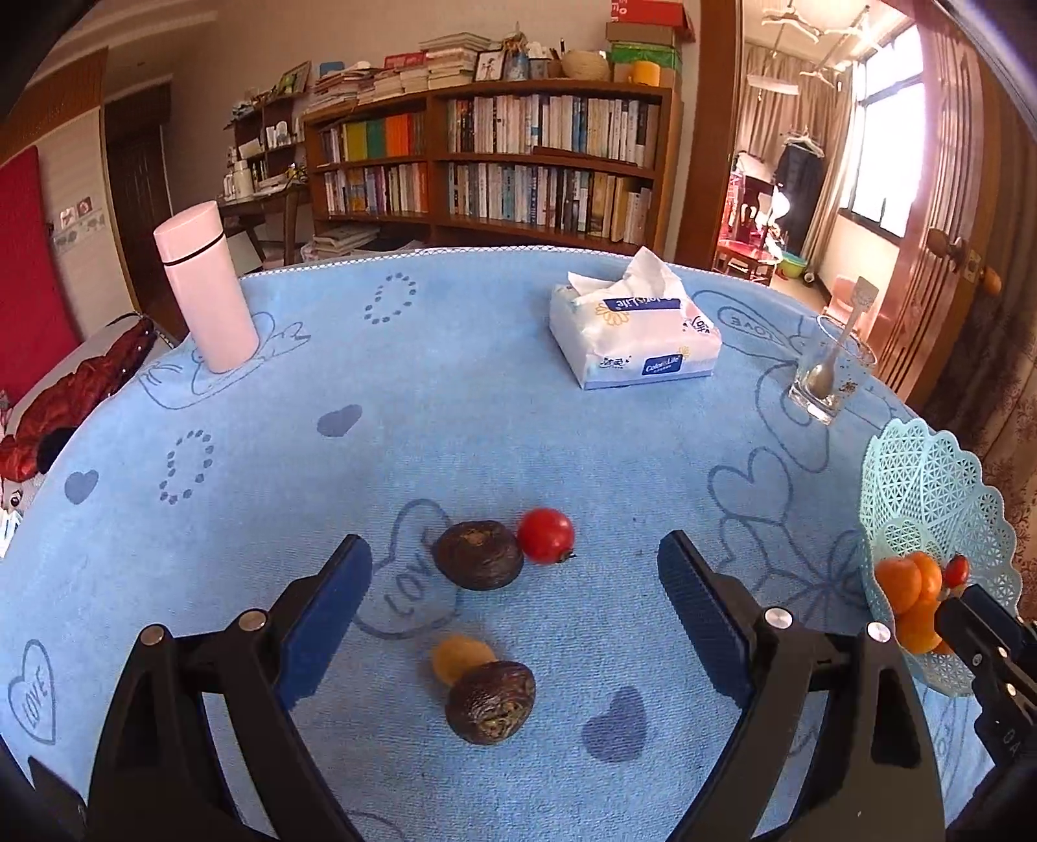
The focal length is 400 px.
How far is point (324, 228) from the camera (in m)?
1.657
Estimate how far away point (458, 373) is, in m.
0.300
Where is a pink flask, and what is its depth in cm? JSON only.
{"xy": [207, 291], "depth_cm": 25.4}
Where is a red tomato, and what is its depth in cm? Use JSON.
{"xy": [546, 534], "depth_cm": 18.7}
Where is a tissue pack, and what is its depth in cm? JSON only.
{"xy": [632, 340], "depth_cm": 27.4}
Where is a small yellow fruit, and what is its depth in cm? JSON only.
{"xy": [457, 657], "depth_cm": 14.4}
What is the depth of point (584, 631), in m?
0.171
